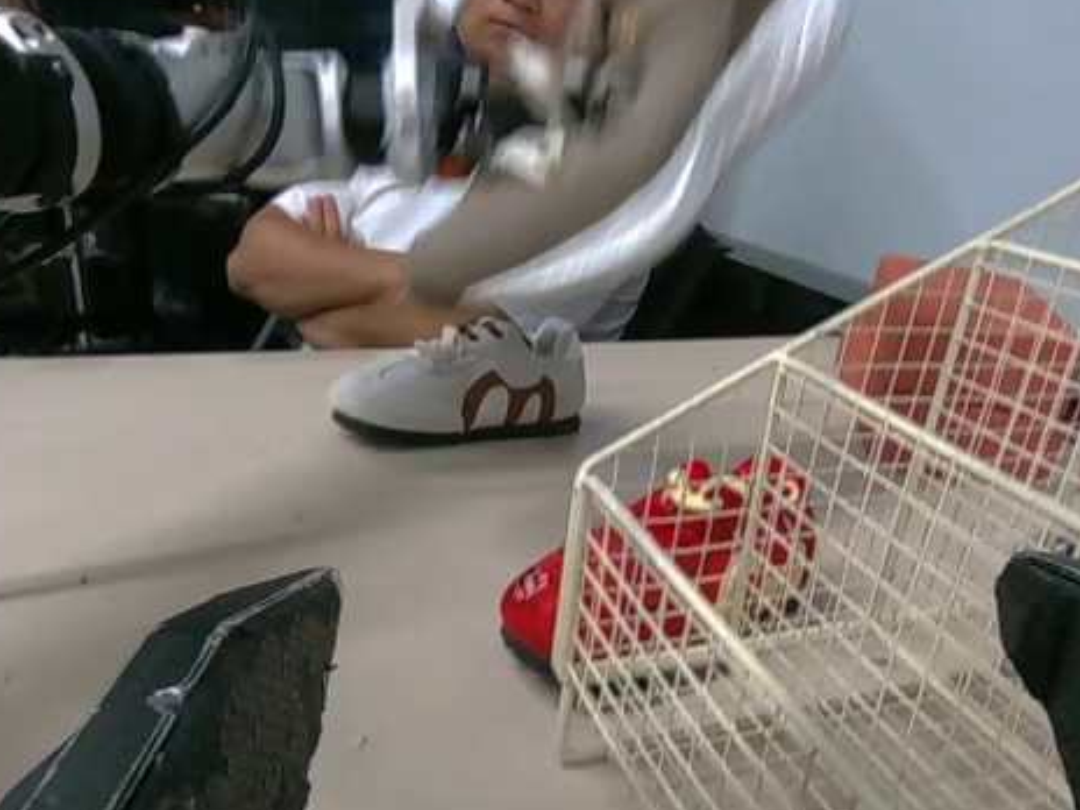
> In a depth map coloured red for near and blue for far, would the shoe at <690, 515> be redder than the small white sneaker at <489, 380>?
yes
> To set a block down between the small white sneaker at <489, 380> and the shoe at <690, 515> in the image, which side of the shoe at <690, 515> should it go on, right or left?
left
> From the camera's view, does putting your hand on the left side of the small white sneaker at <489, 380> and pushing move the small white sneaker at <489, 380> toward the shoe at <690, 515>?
yes
